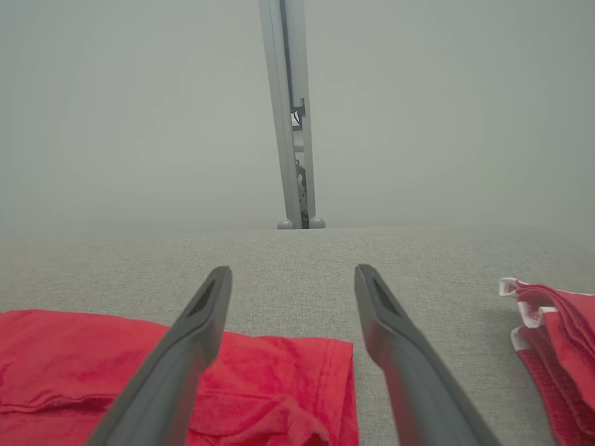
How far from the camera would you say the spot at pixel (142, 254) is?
41.6 centimeters
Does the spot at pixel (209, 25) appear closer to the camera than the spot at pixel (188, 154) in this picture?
yes
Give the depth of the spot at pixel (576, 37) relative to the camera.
54.9 centimeters
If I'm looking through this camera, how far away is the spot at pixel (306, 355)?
21.5 centimeters
